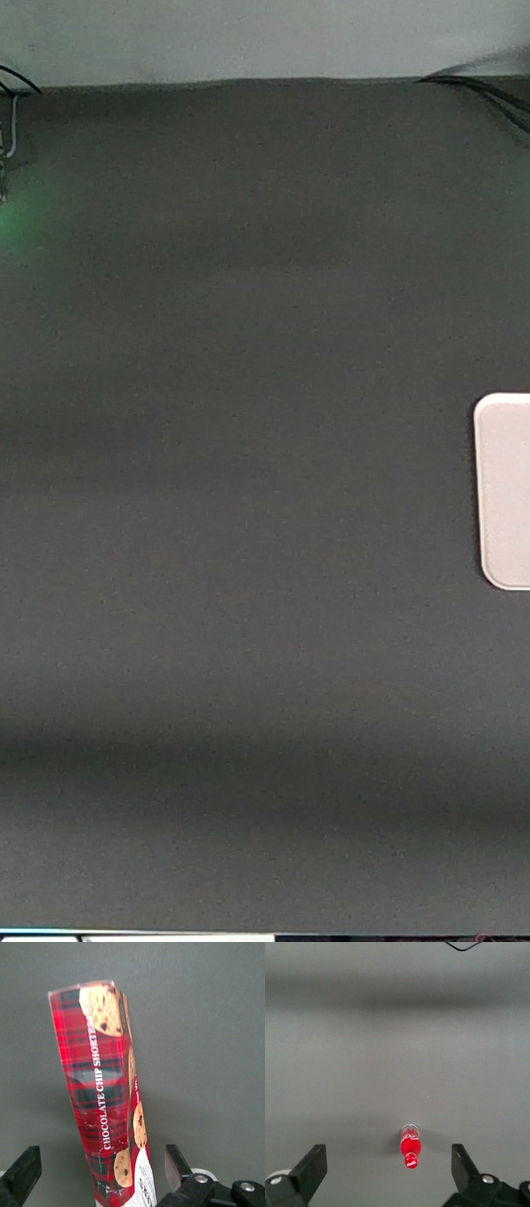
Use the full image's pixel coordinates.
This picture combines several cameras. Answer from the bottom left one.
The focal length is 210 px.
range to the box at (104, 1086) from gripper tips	2.6 inches
